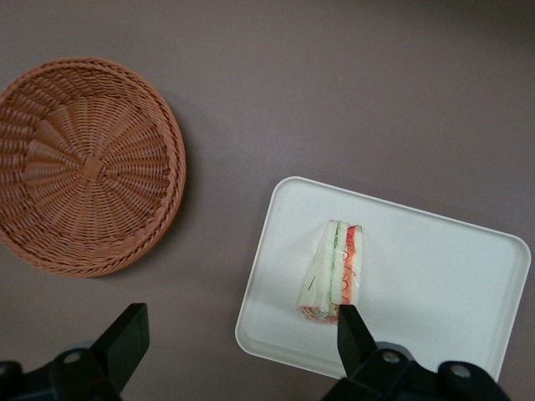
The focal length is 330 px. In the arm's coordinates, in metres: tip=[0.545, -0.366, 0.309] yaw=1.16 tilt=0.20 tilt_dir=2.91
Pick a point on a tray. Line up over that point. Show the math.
Tray: at (443, 279)
Where the gripper would land: (268, 247)
Error right in the picture ≈ 0.253 m
Error up in the picture ≈ -0.049 m
Picture right, in the arm's axes = (cos(yaw), sin(yaw)) = (cos(1.16), sin(1.16)) = (0.399, 0.917)
Picture up, in the arm's axes = (-sin(yaw), cos(yaw)) = (-0.917, 0.399)
Move = error right * picture right + error up * picture up = 0.253 * (0.399, 0.917) + (-0.049) * (-0.917, 0.399) = (0.146, 0.212) m
Goal = tip + move = (0.545, -0.366) + (0.146, 0.212) = (0.691, -0.154) m
Length of the move = sqrt(0.146^2 + 0.212^2) = 0.257 m
Lined up before moving (within 0.02 m)? 0.257 >= 0.02, so no
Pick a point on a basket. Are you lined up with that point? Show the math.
Basket: at (94, 158)
Where the gripper would land: (268, 247)
Error right in the picture ≈ -0.251 m
Error up in the picture ≈ 0.133 m
Picture right, in the arm's axes = (cos(yaw), sin(yaw)) = (cos(1.16), sin(1.16)) = (0.399, 0.917)
Picture up, in the arm's axes = (-sin(yaw), cos(yaw)) = (-0.917, 0.399)
Move = error right * picture right + error up * picture up = -0.251 * (0.399, 0.917) + 0.133 * (-0.917, 0.399) = (-0.222, -0.177) m
Goal = tip + move = (0.545, -0.366) + (-0.222, -0.177) = (0.323, -0.543) m
Length of the move = sqrt((-0.222)^2 + (-0.177)^2) = 0.284 m
Lined up (within 0.02 m)? 0.284 >= 0.02, so no
